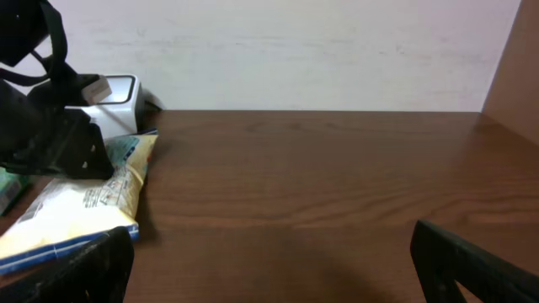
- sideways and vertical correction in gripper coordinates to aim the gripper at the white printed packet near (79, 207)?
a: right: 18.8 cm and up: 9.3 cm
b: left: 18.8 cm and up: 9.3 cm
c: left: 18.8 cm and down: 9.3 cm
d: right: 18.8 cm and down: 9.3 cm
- c
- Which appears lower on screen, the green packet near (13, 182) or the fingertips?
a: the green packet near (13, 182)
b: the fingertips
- b
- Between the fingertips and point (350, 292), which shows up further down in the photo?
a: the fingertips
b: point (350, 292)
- b
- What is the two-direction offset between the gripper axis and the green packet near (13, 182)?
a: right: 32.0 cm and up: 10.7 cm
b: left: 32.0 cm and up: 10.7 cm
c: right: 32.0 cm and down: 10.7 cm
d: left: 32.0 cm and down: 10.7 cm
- d
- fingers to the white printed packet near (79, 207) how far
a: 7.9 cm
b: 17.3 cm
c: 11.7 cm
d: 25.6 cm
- d
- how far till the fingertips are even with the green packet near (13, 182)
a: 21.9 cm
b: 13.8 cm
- a
